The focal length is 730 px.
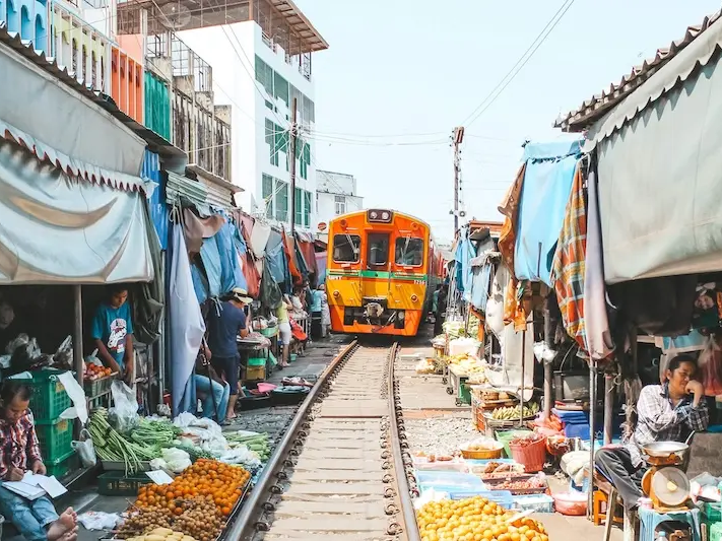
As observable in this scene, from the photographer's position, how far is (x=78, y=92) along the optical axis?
20.2 feet

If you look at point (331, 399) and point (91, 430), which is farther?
point (331, 399)

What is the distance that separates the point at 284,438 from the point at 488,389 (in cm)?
284

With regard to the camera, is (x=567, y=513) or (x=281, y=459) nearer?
(x=567, y=513)

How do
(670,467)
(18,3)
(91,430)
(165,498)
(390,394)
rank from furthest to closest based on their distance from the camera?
(390,394)
(18,3)
(91,430)
(165,498)
(670,467)

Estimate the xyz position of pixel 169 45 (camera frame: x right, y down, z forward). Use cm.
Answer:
(-550, -647, 2095)

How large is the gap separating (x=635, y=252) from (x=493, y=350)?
8678mm

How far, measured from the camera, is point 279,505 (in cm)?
688

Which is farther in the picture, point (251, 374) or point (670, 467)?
point (251, 374)

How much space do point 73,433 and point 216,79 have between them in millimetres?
26034

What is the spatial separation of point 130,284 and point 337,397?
18.4ft

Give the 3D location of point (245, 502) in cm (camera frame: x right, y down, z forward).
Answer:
(-105, 211, 662)

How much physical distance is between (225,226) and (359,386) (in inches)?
175

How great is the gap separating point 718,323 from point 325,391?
8408 mm

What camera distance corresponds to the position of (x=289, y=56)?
3697 cm

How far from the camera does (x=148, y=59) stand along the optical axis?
1924 centimetres

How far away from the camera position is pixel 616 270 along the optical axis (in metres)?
4.75

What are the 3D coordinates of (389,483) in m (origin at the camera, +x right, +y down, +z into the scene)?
(0.30, 2.23, 7.57)

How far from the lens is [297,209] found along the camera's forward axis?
1481 inches

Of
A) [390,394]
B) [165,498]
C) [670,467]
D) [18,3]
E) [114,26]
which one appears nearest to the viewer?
[670,467]

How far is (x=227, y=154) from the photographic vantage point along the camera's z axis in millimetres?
25717

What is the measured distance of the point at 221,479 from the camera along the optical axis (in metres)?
6.96

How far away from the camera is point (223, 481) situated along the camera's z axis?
274 inches
